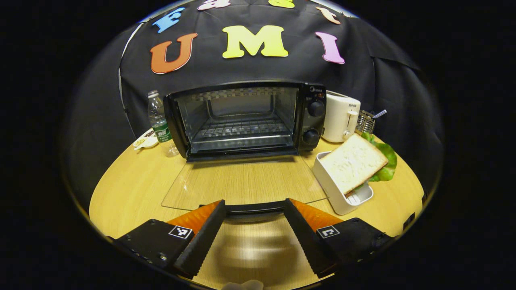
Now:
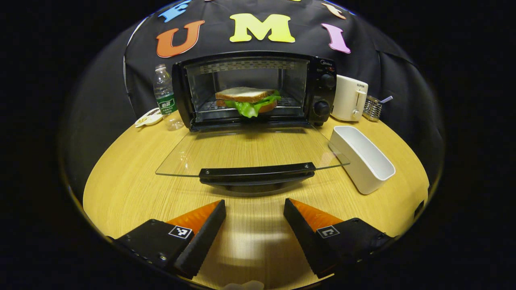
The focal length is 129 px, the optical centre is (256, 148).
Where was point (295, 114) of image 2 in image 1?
[284, 143]
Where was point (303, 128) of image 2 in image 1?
[293, 156]
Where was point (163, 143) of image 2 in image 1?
[162, 169]
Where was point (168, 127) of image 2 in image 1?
[165, 153]
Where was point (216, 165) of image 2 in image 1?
[212, 196]
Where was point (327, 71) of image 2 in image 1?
[316, 99]
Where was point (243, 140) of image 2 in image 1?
[235, 171]
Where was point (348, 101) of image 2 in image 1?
[339, 123]
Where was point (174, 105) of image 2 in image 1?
[170, 134]
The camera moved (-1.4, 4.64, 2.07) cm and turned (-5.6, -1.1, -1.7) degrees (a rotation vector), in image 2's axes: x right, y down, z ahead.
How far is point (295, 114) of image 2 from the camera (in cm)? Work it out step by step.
Same point in image 1: (284, 143)
Lens distortion: too large to triangulate
Depth by eye: about 26.9 cm
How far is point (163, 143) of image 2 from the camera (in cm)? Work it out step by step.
Same point in image 1: (162, 169)
Lens distortion: too large to triangulate
Depth by eye: about 26.6 cm
